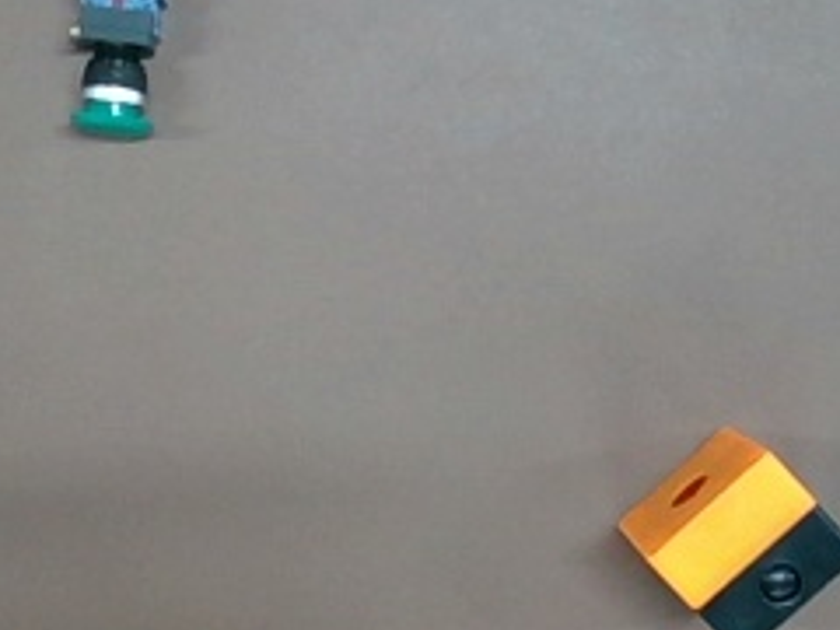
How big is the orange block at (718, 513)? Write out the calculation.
Physical size ≈ 7.0 cm
Edge pixels: (658, 568), (777, 460)
Apparent size = sqrt((777 - 658)^2 + (568 - 460)^2) = 161 px
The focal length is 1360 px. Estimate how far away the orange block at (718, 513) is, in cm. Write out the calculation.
Distance from the camera = focal length * physical size / apparent size = 1360 * 7.0 / 161 = 59.1 cm
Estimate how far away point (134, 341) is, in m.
0.661
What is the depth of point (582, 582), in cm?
68.2
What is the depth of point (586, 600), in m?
0.683
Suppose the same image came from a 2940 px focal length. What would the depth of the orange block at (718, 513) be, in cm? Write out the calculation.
Distance from the camera = focal length * physical size / apparent size = 2940 * 7.0 / 161 = 127.8 cm
